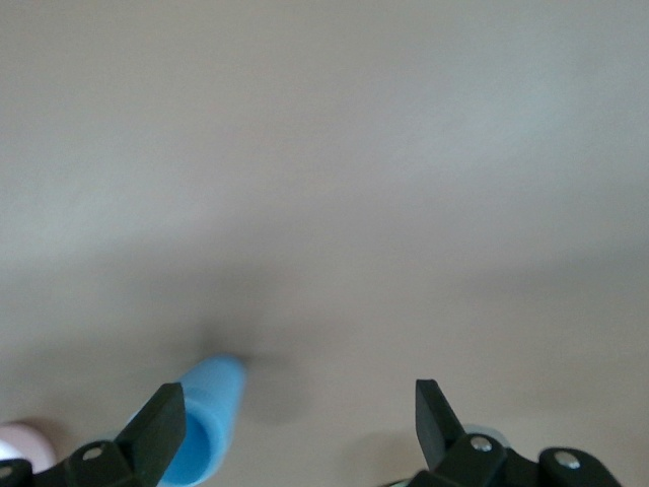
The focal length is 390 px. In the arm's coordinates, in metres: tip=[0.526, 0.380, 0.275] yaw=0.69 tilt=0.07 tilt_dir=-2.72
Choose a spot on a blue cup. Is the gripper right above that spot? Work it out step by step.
Blue cup: pixel (213, 386)
Spot straight below the gripper: (331, 274)
Error right in the image ≈ -0.110 m
Error up in the image ≈ -0.093 m
Image right, in the arm's axes = (cos(yaw), sin(yaw)) = (cos(0.69), sin(0.69)) = (0.771, 0.637)
Image up, in the arm's axes = (-sin(yaw), cos(yaw)) = (-0.637, 0.771)
Move = error right * image right + error up * image up = -0.110 * (0.771, 0.637) + (-0.093) * (-0.637, 0.771) = (-0.026, -0.142) m
Target = tip + move = (0.526, 0.380) + (-0.026, -0.142) = (0.500, 0.238) m
Length of the move = sqrt((-0.026)^2 + (-0.142)^2) = 0.144 m
Lined up (within 0.02 m)? 0.144 >= 0.02, so no
